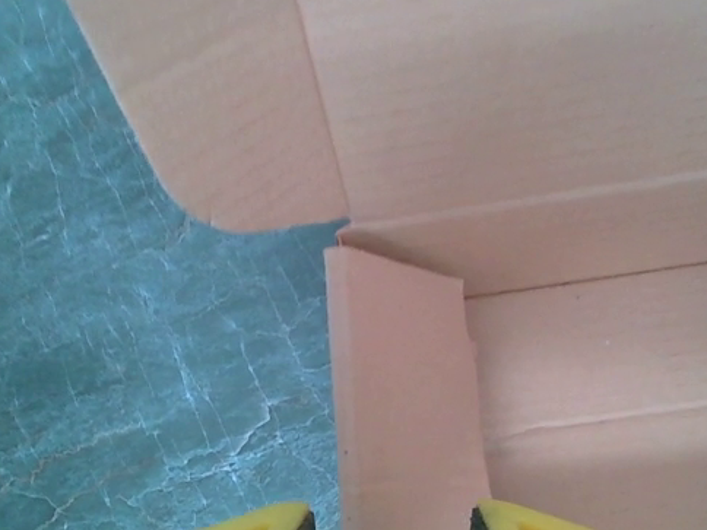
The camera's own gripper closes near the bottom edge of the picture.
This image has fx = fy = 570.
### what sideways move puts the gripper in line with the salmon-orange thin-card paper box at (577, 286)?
5.5 centimeters to the right, approximately.

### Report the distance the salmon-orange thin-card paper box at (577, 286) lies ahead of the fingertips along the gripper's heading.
That'd be 8.5 centimeters.

